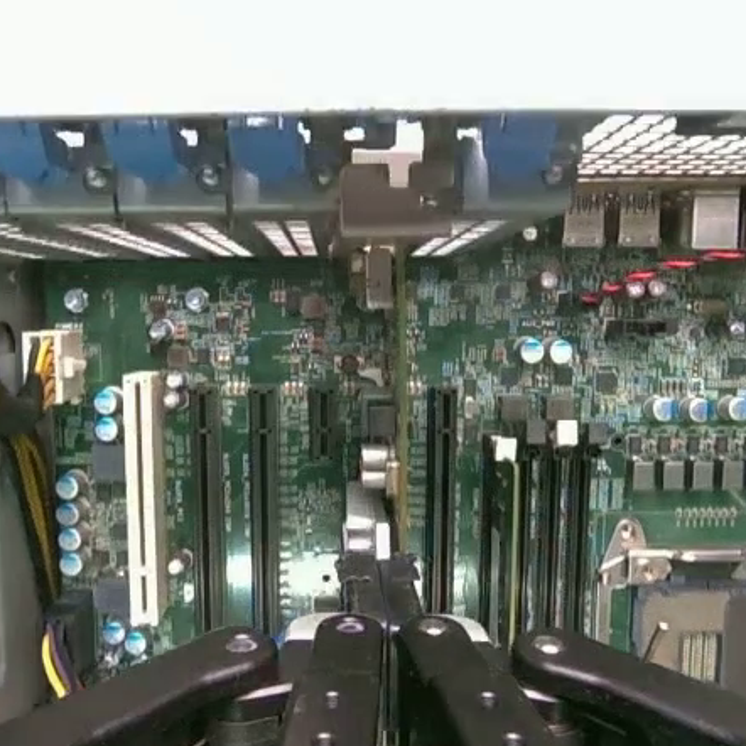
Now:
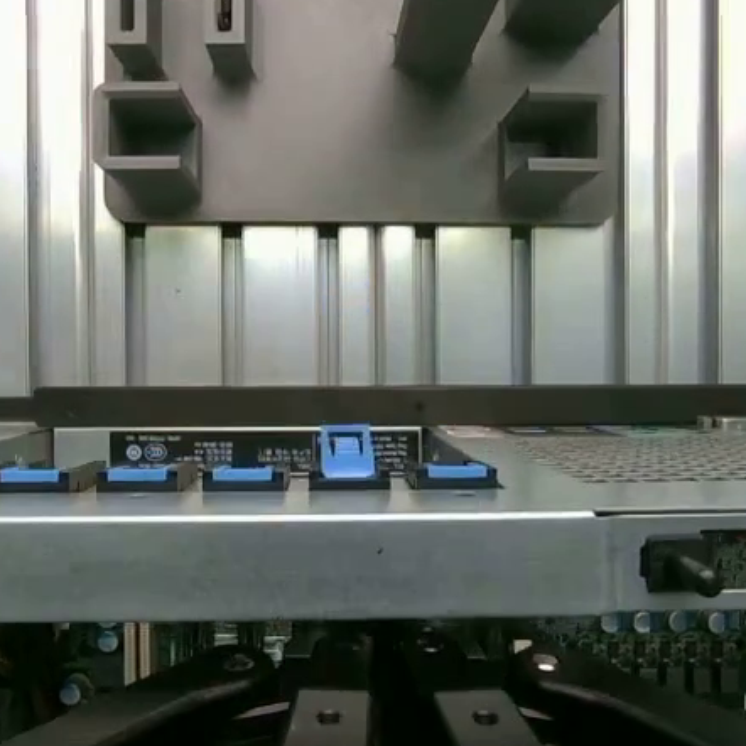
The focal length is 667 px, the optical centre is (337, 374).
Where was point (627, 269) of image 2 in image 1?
hidden
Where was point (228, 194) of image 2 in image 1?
out of view
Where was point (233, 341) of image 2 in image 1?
hidden
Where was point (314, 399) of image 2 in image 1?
hidden
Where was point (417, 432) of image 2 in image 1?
hidden
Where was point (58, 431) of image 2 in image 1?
hidden
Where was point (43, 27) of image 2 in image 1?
out of view
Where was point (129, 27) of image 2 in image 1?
out of view
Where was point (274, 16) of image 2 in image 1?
out of view
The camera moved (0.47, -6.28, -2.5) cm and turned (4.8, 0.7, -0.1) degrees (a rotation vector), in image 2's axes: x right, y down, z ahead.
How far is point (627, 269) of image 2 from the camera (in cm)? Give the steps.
Match in image 1: hidden, so can't triangulate
Depth by eye ≈ 27.4 cm
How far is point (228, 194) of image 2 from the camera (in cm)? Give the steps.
Match in image 1: out of view, so can't triangulate
Depth by eye ≈ 26.7 cm
